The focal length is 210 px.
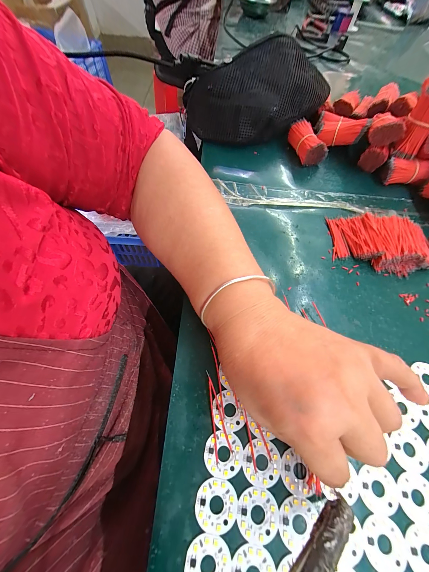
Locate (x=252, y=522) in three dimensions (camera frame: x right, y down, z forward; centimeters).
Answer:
(2.8, 17.1, 15.4)

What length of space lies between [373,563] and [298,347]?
16.3 cm

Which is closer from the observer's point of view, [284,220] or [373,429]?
[373,429]

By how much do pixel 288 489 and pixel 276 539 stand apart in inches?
1.17

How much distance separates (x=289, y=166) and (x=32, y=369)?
15.76 inches

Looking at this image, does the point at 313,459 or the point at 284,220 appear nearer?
the point at 313,459

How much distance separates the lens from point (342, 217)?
0.962 feet

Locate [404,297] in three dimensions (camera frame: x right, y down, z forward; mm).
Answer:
(220, 13, 247)

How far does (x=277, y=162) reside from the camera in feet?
1.132

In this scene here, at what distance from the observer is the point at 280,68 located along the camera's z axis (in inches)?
12.54

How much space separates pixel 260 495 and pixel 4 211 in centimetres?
26.1

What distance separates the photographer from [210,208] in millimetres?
194

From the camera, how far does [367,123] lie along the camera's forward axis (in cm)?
31.6

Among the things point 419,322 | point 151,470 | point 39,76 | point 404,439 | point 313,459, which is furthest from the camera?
point 151,470

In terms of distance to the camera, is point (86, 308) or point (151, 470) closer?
point (86, 308)

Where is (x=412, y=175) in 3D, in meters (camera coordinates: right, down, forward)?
(0.295, -0.164, 0.317)

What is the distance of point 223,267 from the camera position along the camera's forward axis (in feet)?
0.554

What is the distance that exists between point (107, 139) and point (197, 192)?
8.4 centimetres

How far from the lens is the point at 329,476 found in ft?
0.400

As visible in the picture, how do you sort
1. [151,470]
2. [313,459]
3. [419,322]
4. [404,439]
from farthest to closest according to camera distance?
[151,470], [419,322], [404,439], [313,459]

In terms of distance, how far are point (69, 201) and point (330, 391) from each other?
0.253m

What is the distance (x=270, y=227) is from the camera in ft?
0.918

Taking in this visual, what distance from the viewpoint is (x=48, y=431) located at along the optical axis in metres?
0.148
